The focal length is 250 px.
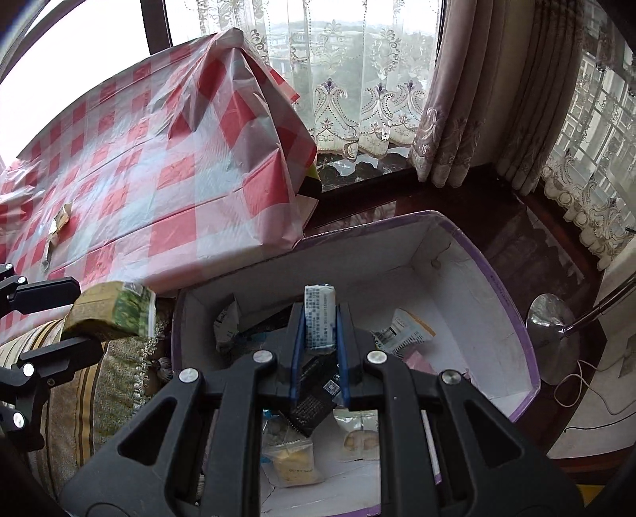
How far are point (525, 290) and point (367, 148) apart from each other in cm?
104.0

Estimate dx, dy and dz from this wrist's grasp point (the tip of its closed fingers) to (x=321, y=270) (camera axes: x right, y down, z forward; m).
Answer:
(-0.002, -0.009, 0.158)

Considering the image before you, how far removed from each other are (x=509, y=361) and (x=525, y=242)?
4.309 ft

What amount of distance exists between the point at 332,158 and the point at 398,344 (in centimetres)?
100.4

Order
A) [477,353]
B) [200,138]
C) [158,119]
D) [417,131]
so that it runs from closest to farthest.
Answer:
[477,353] < [200,138] < [158,119] < [417,131]

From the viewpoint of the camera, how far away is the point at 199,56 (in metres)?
0.360

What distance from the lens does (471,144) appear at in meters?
0.831

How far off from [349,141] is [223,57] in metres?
0.793

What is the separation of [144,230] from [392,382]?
0.888 feet

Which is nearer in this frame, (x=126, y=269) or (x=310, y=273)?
(x=126, y=269)

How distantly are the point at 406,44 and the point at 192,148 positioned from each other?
2.838 ft

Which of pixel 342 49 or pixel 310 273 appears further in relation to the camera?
pixel 342 49

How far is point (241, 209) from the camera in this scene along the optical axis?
0.226 meters

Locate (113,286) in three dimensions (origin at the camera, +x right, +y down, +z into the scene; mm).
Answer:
(-199, 37, 169)

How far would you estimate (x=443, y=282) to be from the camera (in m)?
0.294

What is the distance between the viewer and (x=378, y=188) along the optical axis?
111.9 cm

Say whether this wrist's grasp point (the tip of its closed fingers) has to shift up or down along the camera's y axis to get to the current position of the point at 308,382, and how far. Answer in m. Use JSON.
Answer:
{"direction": "down", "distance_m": 0.106}

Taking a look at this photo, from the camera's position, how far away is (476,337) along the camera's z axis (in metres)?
0.242

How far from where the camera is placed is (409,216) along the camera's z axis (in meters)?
0.258

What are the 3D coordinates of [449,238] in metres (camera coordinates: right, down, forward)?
(0.150, -0.010, 0.260)

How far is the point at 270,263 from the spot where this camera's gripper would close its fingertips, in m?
0.123

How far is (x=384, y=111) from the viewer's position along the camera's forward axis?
88.9cm

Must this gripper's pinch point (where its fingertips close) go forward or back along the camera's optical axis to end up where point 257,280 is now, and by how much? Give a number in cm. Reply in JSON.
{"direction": "forward", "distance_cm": 12.7}

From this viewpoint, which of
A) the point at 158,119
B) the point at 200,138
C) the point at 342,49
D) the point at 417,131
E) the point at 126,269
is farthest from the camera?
the point at 417,131

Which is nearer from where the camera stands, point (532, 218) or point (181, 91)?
point (181, 91)

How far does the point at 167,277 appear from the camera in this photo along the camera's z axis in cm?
18.4

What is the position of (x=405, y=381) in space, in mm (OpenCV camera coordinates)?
(27, 43, 66)
